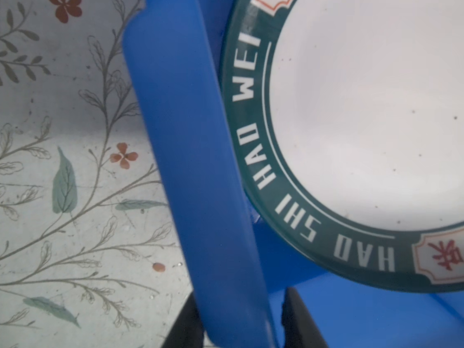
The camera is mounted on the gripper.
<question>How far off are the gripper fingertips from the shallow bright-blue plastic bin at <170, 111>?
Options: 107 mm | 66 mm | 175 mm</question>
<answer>66 mm</answer>
